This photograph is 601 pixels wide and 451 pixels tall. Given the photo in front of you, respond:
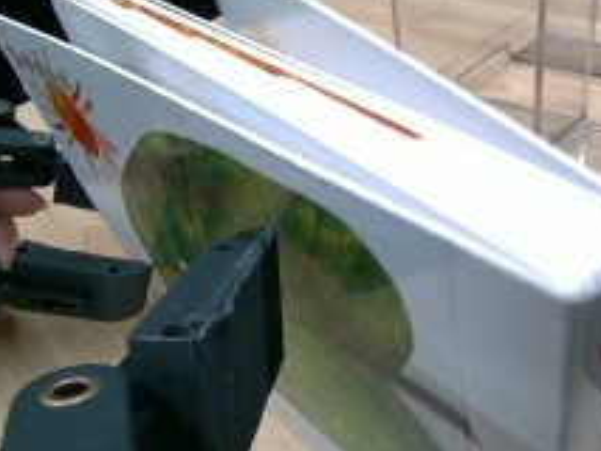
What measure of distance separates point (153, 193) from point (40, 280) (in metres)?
0.055

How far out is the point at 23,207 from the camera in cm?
25.5

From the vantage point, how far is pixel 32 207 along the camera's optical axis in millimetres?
256

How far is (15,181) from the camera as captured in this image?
0.806 ft

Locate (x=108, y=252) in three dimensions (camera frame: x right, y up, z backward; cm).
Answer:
(-8.7, -1.3, -30.1)

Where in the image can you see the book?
[371, 283]

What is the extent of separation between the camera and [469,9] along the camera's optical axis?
0.329m

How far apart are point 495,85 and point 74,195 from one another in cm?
23.4

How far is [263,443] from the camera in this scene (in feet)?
0.646

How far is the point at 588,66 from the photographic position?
0.278m

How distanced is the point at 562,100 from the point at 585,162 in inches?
1.21

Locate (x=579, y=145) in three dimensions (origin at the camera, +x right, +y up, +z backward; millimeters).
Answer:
(136, 40, -283)

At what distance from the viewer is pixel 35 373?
0.248 metres

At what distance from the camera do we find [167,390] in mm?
74

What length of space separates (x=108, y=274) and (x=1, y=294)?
0.032 metres
